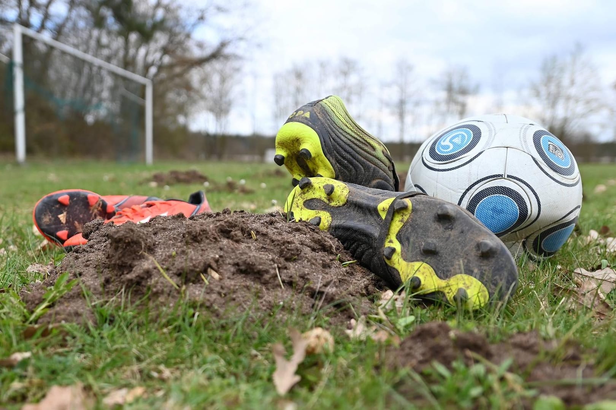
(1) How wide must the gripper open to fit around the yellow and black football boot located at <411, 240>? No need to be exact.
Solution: 11 cm
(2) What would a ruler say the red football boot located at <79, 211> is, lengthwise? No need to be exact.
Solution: 26 cm
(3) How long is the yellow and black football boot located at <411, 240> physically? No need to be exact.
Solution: 26 cm
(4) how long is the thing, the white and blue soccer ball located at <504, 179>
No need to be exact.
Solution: 22 cm
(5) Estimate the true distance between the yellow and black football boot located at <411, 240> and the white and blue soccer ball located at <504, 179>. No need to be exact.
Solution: 18 cm
